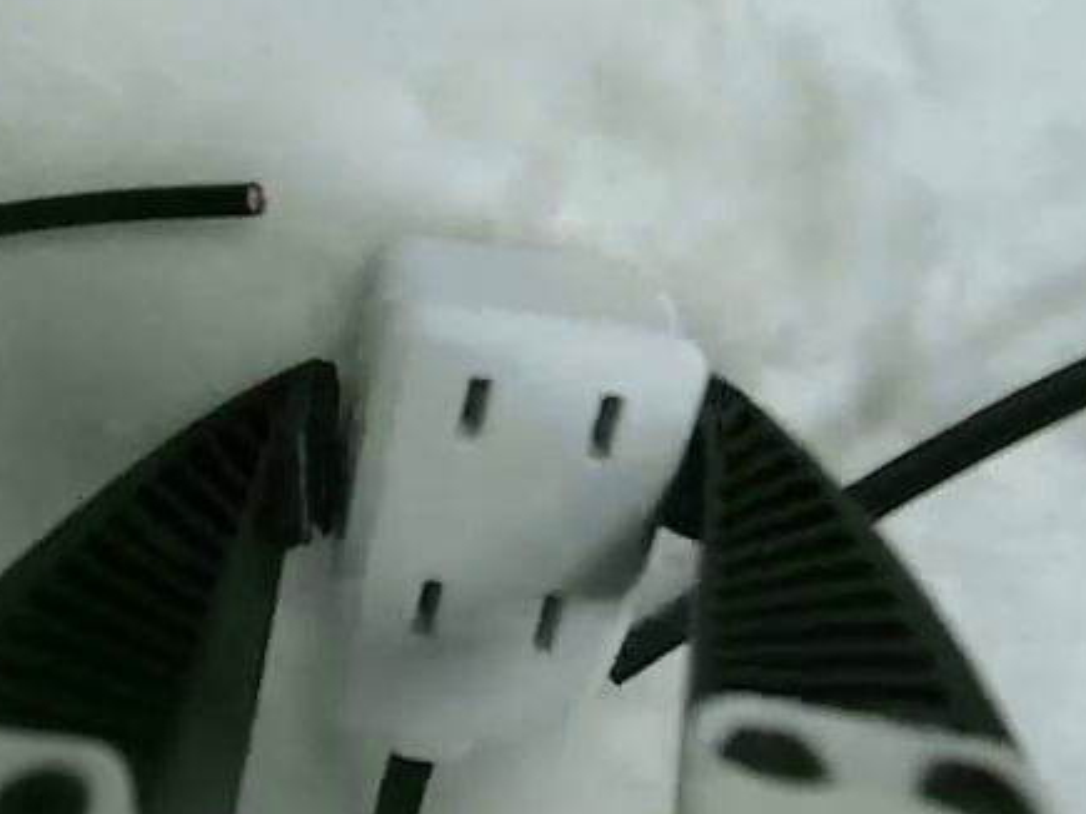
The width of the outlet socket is 31 mm.
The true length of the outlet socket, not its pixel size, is 58 mm.
